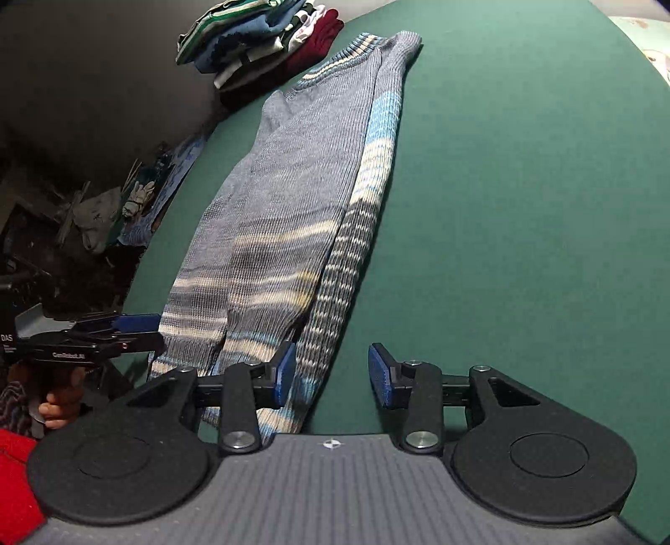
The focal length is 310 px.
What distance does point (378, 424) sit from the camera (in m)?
0.15

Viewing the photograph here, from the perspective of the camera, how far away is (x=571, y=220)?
0.426ft

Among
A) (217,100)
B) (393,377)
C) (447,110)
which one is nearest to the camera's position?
(393,377)

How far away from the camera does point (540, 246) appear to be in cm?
13.7

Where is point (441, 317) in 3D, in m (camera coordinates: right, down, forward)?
(0.057, 0.023, 0.156)

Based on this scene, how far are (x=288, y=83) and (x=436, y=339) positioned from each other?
1.764 feet

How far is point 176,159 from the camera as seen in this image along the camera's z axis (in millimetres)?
808

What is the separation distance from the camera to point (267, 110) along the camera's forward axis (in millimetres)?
390

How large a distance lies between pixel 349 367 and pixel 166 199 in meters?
0.71

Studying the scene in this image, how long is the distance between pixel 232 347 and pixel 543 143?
0.863 feet

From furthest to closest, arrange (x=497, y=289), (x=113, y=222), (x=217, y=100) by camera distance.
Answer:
(x=113, y=222), (x=217, y=100), (x=497, y=289)

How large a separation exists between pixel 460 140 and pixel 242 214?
20.0cm

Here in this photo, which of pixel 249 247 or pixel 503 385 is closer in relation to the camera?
pixel 503 385

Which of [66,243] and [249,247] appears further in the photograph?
[66,243]

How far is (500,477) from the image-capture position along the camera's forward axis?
3.9 centimetres

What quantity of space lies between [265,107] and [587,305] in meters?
0.43

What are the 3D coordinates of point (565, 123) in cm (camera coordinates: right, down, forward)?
(15.8, -10.1, 15.0)

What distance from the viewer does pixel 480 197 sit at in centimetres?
17.1

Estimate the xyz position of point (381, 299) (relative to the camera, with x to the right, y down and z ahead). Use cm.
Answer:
(2.9, 1.5, 18.4)

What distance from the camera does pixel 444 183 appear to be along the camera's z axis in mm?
193

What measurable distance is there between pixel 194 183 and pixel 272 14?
13.72 inches

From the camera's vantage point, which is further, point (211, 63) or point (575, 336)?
point (211, 63)

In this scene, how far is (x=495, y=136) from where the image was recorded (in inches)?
7.19
